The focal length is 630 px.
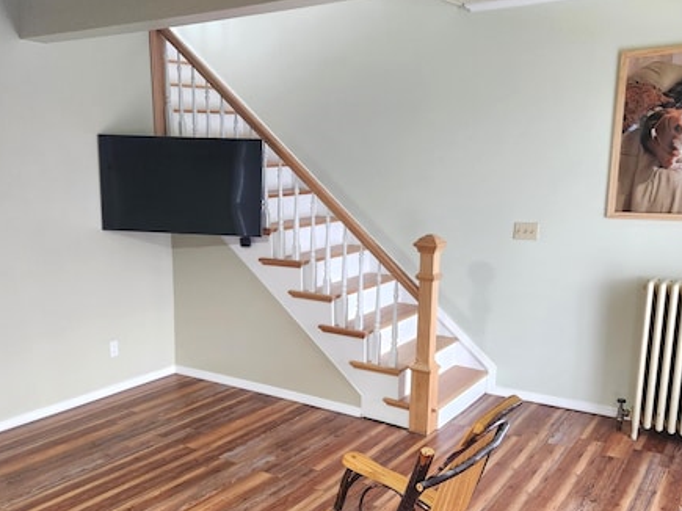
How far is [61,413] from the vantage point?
4057 millimetres

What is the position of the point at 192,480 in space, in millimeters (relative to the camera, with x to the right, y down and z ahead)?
(-757, 1145, 3156)

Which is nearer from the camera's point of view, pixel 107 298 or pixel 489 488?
pixel 489 488

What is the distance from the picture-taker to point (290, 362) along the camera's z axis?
4305 mm

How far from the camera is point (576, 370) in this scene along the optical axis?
4115 millimetres

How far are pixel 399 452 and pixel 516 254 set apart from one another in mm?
1583

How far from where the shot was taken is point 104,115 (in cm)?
420

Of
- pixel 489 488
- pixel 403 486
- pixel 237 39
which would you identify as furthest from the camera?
pixel 237 39

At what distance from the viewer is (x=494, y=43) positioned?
4.20m

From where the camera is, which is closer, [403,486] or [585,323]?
[403,486]

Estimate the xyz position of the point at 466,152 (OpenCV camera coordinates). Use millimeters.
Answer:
(858, -695, 4365)

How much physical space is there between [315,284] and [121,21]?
6.20ft

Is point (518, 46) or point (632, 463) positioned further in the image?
point (518, 46)

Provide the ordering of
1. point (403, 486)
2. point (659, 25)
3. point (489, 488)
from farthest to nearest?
1. point (659, 25)
2. point (489, 488)
3. point (403, 486)

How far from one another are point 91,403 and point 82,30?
7.69 feet

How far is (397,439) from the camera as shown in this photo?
12.2ft

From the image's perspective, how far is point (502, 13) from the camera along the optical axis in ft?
13.6

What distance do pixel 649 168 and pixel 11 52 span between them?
3.73 m

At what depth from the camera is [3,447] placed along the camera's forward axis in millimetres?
3547

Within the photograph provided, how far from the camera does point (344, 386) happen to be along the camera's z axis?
410 cm

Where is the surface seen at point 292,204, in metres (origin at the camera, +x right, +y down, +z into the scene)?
(-0.36, -0.37, 4.71)

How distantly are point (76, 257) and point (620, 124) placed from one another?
11.4 ft

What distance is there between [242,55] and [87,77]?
1630 millimetres
